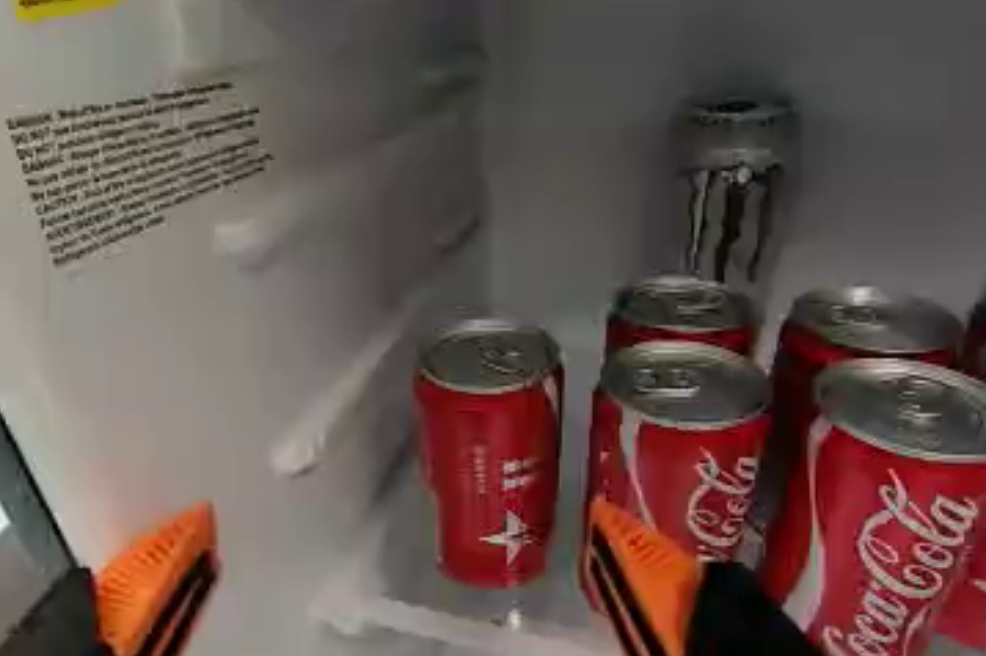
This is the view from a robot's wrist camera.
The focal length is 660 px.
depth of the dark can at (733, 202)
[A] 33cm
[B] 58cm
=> A
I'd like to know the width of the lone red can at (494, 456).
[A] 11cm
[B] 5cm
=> B
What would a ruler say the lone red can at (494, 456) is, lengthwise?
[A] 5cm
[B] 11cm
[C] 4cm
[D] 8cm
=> B
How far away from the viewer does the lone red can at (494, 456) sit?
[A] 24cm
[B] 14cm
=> A
